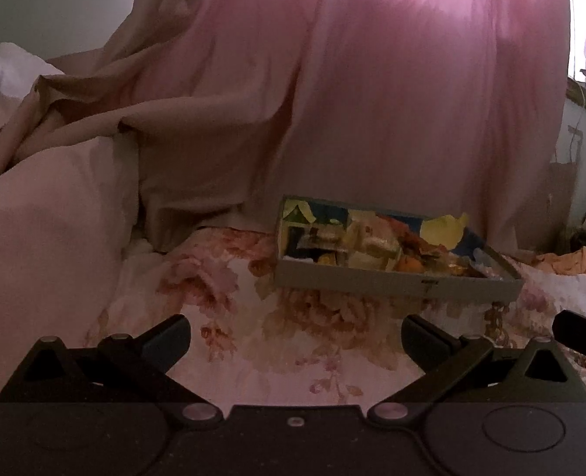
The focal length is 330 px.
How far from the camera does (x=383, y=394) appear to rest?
0.293m

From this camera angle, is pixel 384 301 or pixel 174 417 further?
pixel 384 301

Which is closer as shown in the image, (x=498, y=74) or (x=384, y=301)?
(x=384, y=301)

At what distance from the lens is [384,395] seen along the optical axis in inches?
11.50

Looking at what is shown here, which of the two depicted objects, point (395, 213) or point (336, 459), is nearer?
point (336, 459)

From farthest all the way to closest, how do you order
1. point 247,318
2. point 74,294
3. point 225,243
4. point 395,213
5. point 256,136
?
point 395,213, point 256,136, point 225,243, point 247,318, point 74,294

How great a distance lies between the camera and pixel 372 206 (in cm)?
63.4

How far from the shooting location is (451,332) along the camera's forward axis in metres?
0.397

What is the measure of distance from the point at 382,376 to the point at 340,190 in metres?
0.392

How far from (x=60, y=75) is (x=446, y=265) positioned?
1.971ft

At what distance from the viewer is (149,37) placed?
1.330ft

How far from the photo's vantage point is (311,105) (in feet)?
1.974

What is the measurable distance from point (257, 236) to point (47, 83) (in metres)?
0.397

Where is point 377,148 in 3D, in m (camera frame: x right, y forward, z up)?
(0.165, 0.610, 0.176)

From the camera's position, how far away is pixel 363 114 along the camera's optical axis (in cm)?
60.0

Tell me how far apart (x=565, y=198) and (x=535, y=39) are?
1.712 feet

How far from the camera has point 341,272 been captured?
0.341 meters

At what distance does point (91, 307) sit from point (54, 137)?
0.215 metres

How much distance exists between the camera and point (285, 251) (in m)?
0.402

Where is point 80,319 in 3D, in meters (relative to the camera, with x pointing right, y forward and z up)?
(-0.187, 0.237, -0.071)

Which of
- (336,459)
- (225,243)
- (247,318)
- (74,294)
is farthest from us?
(225,243)

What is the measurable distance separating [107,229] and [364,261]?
28.0cm

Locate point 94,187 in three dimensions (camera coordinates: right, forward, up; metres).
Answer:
(-0.203, 0.287, 0.052)
